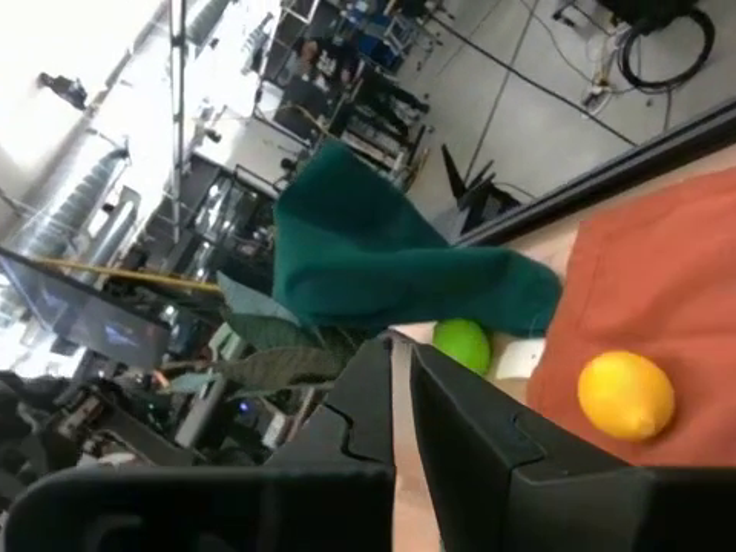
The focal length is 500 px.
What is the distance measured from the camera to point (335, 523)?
0.04 m

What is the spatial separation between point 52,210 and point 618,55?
378.3 centimetres

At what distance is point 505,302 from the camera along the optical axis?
41.7cm

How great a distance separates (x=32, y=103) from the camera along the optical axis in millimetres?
3291

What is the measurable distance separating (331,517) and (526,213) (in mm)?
478

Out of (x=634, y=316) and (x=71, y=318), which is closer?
(x=634, y=316)

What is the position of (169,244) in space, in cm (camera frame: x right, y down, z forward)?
(-162.9, -25.7, 399.3)

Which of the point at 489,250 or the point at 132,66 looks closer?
the point at 489,250

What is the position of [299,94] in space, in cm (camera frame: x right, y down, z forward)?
(-55.0, -145.6, 397.0)

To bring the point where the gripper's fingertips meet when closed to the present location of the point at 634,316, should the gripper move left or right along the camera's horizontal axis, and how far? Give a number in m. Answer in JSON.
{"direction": "right", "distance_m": 0.158}

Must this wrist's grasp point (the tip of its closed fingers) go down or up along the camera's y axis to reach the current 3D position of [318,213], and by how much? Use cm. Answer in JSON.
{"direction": "up", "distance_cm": 7.5}

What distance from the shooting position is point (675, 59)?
1.94 meters

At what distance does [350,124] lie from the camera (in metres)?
4.01

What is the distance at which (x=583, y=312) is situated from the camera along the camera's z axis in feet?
1.18

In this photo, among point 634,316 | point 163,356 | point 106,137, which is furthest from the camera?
point 106,137

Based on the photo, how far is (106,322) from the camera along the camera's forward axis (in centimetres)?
107.5

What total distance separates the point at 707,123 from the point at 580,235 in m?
0.11

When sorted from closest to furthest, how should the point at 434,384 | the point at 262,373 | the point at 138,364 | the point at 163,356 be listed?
the point at 434,384
the point at 262,373
the point at 163,356
the point at 138,364

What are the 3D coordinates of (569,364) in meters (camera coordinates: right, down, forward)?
(0.133, 0.058, 0.334)

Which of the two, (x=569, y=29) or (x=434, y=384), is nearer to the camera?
(x=434, y=384)

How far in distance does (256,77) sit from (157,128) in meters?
0.91

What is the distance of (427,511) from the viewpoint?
0.41 metres

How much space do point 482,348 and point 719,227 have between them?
0.20 m

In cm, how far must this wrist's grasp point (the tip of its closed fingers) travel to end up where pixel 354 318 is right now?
32.9

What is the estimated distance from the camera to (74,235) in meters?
3.69

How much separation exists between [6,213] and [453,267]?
406.9cm

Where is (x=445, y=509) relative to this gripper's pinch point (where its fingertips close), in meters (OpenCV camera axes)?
(0.007, 0.018, -0.030)
